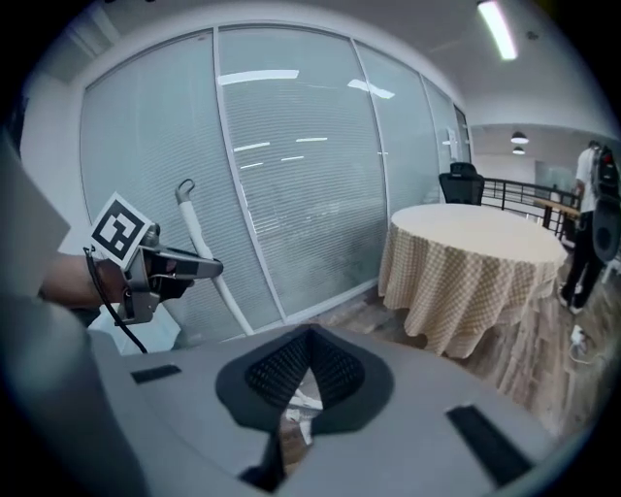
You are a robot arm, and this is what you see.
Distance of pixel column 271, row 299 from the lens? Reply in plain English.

The distance between the lens and pixel column 271, row 299 is 1033 millimetres.

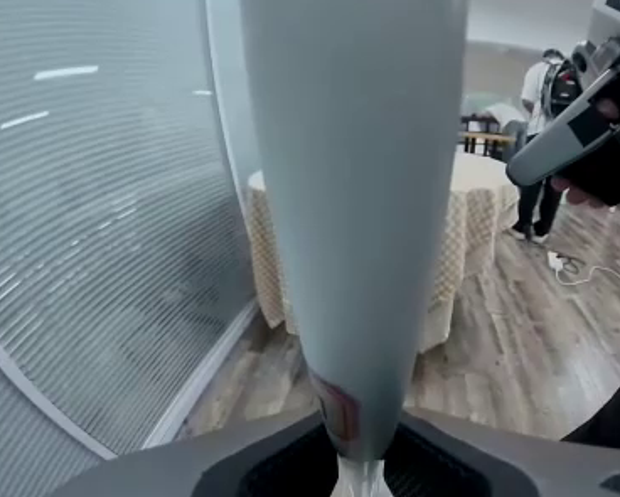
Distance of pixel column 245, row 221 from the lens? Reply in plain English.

The distance between the lens and pixel column 245, row 221 is 1377 millimetres.

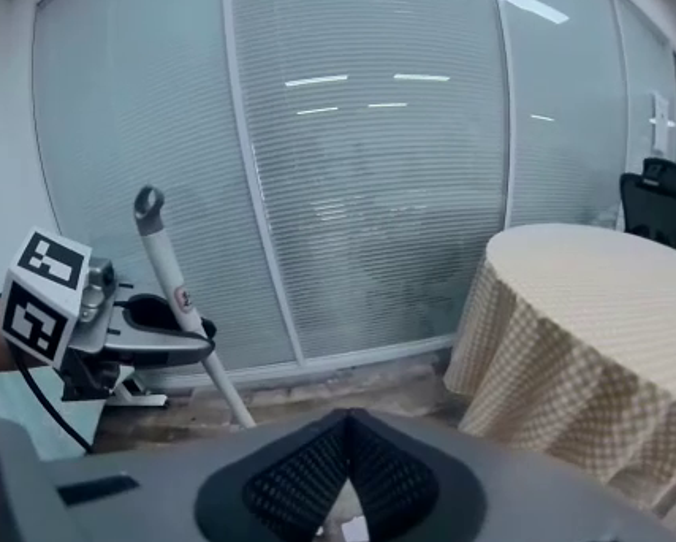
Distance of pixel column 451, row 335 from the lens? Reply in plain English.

The distance between the lens and pixel column 451, row 335 is 1270 millimetres.

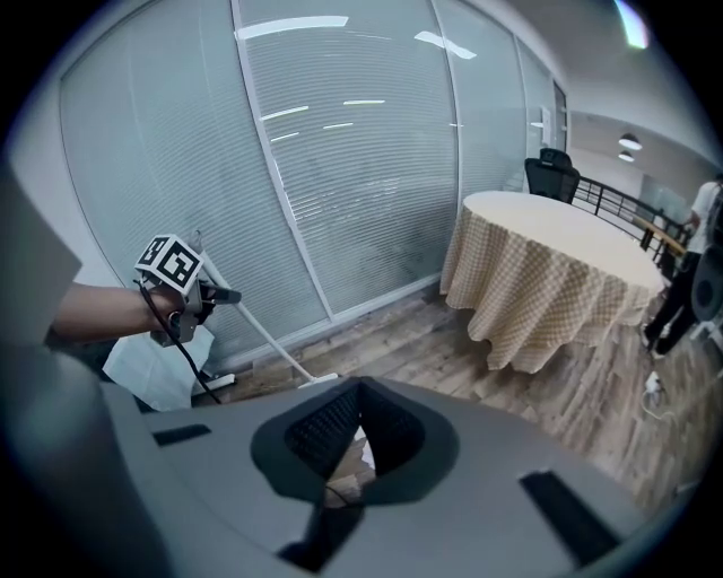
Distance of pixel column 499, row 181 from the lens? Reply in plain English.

The distance between the lens and pixel column 499, row 181 is 1082 millimetres.

